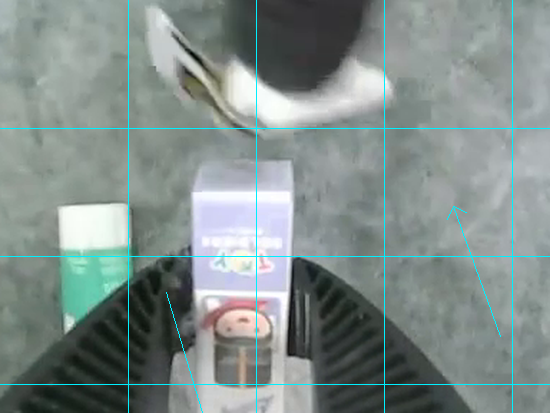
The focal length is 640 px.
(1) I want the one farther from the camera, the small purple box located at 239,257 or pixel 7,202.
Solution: pixel 7,202
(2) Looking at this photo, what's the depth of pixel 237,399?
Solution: 128 mm
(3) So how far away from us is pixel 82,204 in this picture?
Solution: 199 mm
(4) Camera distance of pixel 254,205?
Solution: 115 mm
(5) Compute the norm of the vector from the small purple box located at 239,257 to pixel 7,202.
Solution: 110 mm
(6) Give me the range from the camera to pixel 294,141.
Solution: 202 mm
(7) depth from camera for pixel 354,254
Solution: 202 mm
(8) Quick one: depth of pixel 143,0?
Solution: 201 mm
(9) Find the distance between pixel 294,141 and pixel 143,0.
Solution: 65 mm
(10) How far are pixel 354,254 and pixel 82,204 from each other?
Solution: 85 mm
